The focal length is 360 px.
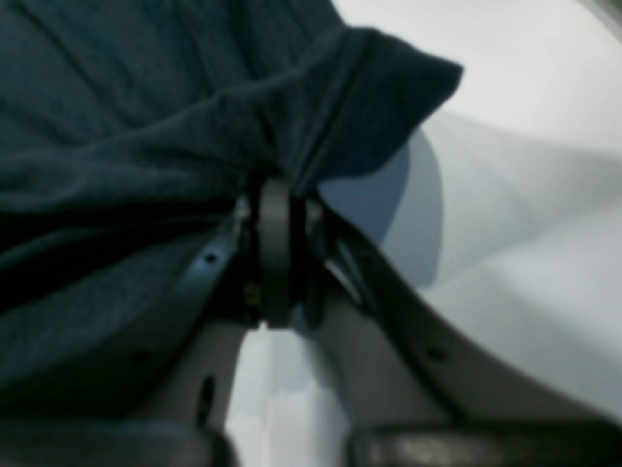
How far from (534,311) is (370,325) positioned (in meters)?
0.07

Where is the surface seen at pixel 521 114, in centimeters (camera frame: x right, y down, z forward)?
(7.7, -4.3, 13.4)

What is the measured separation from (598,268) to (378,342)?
0.304ft

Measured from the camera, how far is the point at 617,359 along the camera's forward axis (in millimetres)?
107

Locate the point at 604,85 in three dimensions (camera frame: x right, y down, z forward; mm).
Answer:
(106, -53, 134)

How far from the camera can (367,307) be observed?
71mm

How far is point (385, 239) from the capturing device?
12.5 cm

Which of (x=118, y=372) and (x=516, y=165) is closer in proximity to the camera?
(x=118, y=372)

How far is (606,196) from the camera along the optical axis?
122mm

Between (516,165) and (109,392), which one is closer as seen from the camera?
(109,392)

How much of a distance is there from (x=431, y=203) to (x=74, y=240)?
13.1cm

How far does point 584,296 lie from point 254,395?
0.356ft

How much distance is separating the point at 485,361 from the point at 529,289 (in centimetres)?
7.0

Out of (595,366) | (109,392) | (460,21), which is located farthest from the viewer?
(460,21)

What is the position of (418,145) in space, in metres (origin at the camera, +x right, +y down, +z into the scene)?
(0.040, -0.033, 0.135)

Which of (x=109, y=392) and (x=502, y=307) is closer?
(x=109, y=392)

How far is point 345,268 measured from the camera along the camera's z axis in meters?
0.08

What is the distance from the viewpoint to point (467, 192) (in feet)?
0.42

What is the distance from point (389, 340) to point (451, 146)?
0.313ft

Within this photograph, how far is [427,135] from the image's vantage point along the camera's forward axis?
0.448ft

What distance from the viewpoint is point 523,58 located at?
141mm

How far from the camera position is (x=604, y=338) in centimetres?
10.9

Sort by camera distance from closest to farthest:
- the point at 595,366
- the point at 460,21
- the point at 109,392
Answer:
the point at 109,392 → the point at 595,366 → the point at 460,21
